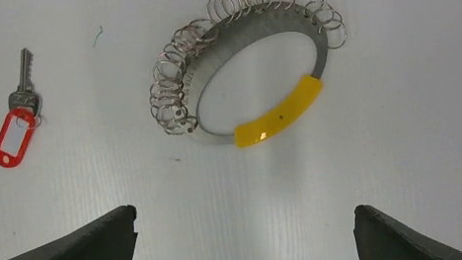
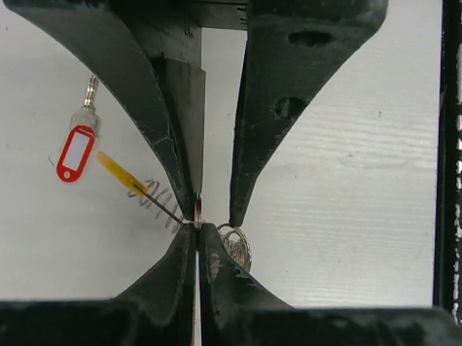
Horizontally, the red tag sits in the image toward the left.
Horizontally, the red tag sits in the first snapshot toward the left.
